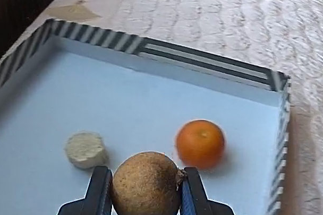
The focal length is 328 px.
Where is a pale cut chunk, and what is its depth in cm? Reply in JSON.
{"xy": [86, 149], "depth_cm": 21.6}
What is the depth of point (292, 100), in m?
0.28
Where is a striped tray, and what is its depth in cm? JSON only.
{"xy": [95, 37], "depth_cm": 29.1}
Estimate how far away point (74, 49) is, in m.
0.31
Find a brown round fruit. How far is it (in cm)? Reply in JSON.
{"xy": [147, 198], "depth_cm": 10.3}
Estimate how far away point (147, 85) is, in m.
0.28
